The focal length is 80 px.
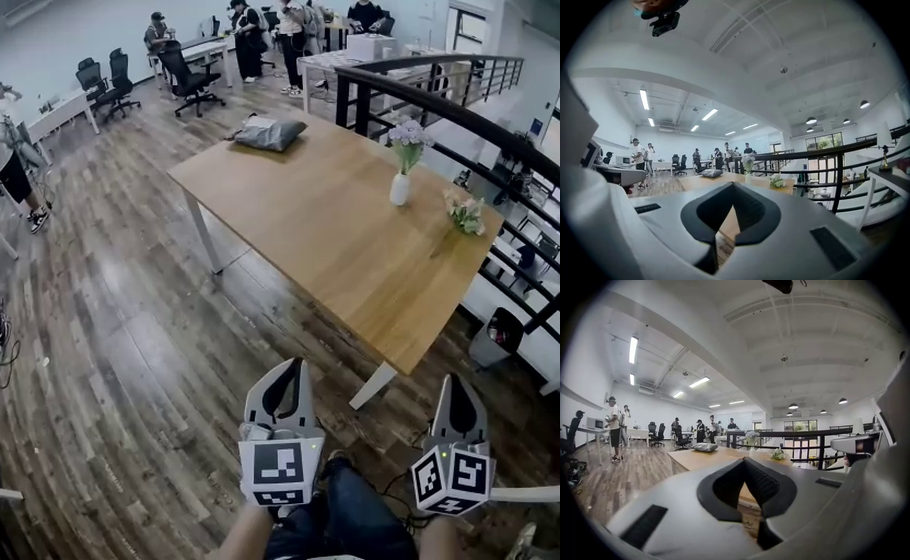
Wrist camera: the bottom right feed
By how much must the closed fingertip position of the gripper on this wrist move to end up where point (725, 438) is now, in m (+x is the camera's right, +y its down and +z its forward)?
(-0.423, 0.557, 2.299)

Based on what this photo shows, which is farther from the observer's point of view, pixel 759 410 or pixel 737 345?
pixel 759 410

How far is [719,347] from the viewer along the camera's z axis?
108.0cm

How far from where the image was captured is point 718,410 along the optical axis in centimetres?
609.5

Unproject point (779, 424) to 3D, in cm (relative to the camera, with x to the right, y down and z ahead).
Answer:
(328.7, 50.6, 643.3)

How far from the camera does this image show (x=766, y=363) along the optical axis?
2.716 m

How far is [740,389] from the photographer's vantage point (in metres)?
2.090

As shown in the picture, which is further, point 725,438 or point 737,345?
point 725,438

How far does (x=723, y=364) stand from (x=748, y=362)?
1.295 meters

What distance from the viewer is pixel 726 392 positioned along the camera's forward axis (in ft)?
17.369

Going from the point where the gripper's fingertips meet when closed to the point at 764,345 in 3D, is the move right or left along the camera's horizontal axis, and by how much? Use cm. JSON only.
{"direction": "right", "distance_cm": 70.9}

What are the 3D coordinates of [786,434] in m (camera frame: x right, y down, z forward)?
(0.640, 0.226, 1.029)

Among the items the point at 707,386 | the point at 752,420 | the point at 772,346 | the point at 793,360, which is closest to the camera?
the point at 772,346

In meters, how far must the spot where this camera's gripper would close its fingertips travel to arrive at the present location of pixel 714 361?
1.444

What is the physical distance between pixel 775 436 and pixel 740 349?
2.096 m

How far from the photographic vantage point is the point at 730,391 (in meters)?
5.237

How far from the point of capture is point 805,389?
13.179ft

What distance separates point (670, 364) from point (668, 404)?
3.261m

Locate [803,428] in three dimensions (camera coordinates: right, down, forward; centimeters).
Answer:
(506.4, 78.5, 551.5)

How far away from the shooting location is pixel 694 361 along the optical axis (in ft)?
8.200

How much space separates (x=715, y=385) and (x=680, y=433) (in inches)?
121.48

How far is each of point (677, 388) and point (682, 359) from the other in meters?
2.710

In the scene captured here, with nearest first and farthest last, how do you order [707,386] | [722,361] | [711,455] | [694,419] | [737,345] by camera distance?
1. [711,455]
2. [722,361]
3. [737,345]
4. [707,386]
5. [694,419]

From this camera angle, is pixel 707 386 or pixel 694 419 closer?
pixel 707 386

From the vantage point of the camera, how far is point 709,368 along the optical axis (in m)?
2.966

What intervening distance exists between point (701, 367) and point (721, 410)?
3.514m

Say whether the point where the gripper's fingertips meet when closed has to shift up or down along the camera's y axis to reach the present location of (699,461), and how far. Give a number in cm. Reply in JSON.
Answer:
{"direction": "down", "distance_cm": 33.1}
